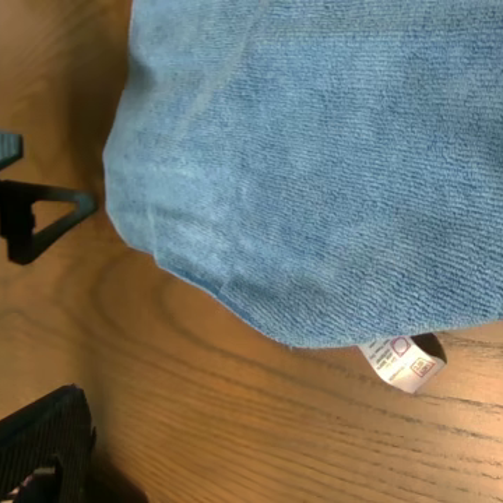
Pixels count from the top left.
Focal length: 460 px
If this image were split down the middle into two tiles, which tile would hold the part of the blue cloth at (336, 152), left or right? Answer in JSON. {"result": "right"}
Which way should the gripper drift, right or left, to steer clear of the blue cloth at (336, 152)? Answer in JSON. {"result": "left"}
